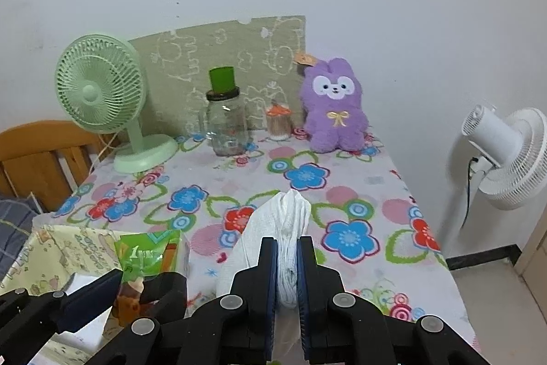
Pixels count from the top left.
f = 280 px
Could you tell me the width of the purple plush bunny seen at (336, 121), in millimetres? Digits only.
121
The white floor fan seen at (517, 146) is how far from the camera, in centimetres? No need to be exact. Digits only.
52
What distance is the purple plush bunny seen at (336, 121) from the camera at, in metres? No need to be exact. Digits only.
0.57
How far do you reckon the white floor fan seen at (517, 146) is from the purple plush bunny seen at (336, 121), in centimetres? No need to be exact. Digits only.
48
